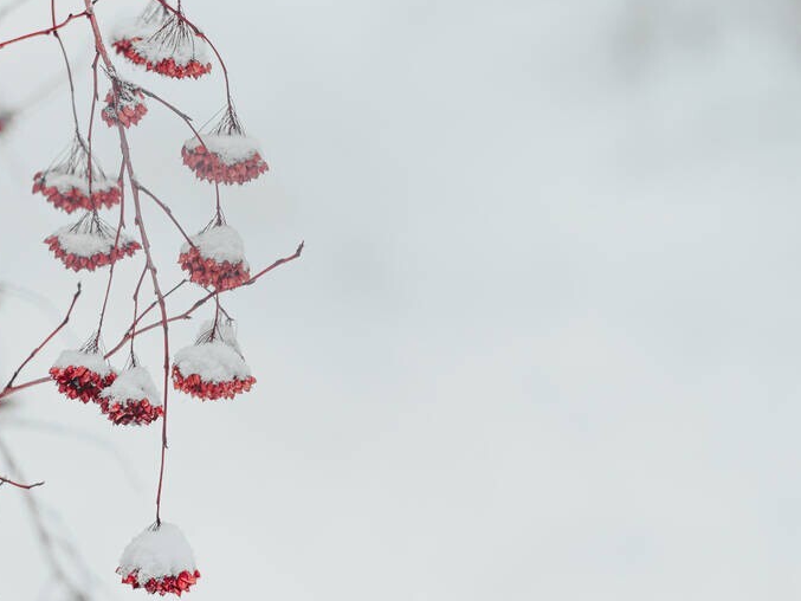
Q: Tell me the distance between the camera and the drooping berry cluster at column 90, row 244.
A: It's roughly 31.6 inches from the lens.
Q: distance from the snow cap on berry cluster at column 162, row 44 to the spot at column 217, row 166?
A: Straight line: 3.4 inches.
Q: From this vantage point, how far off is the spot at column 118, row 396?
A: The camera is 29.0 inches from the spot at column 118, row 396.
